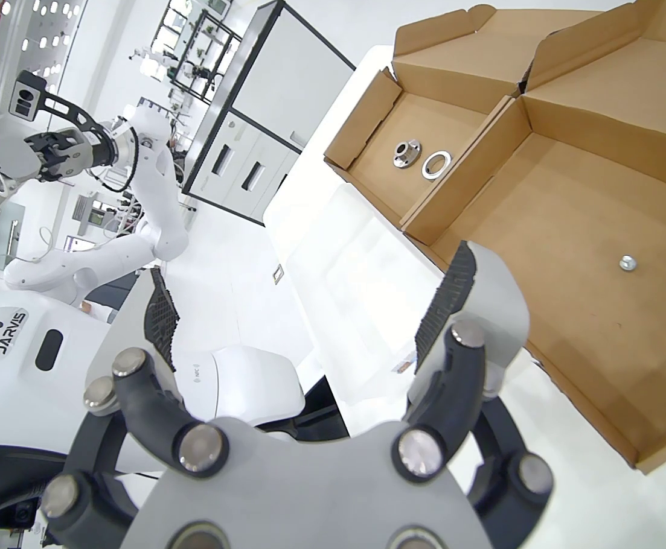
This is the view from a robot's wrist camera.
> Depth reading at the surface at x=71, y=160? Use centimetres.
~37.0 cm.
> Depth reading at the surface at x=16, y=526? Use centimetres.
~37.8 cm.
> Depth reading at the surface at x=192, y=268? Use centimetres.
~402.3 cm.
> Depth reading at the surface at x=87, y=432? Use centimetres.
~6.5 cm.
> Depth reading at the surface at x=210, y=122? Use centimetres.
~97.4 cm.
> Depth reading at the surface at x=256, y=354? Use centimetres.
~62.8 cm.
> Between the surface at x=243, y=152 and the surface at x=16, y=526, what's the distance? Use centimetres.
~105.2 cm.
